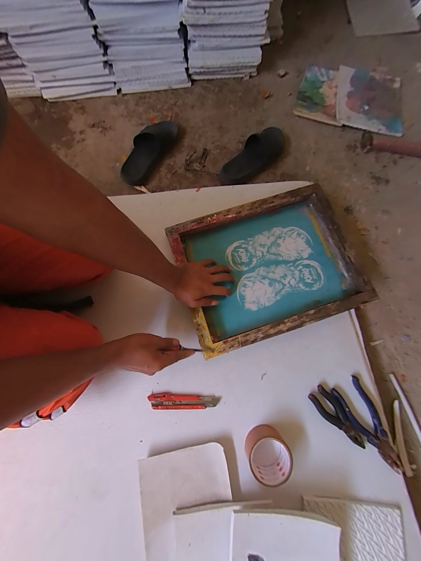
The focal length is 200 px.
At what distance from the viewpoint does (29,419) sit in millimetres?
359

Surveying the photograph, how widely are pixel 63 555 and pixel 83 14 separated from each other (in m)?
1.34

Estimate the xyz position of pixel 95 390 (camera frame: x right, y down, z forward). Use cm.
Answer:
(-26.9, 25.8, 46.0)

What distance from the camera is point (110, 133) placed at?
2.301 feet

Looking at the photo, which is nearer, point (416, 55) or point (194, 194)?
point (194, 194)

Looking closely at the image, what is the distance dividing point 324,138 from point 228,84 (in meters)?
0.42

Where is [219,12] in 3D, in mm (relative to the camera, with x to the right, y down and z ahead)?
(27, -816, 598)

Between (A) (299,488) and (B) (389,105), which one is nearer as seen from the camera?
(A) (299,488)

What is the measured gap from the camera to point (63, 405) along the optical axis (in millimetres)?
383

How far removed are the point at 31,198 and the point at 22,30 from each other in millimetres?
854

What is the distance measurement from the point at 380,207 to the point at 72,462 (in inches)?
42.79

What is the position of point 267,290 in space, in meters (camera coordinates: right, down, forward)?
(0.152, 0.027, 0.529)

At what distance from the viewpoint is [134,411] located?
17.92 inches

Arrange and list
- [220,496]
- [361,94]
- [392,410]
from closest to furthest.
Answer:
[220,496], [392,410], [361,94]

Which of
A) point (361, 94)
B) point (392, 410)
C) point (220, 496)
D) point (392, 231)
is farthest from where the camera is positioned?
point (361, 94)

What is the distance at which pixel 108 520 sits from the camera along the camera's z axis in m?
0.40

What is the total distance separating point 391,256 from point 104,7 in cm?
113.0

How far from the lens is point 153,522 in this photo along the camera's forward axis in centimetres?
39.3

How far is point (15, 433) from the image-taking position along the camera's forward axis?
17.05 inches

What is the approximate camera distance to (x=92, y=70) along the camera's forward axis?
682 millimetres

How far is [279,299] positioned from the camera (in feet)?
1.71

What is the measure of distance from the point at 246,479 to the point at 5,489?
0.51 meters

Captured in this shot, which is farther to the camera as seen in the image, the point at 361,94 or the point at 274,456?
the point at 361,94
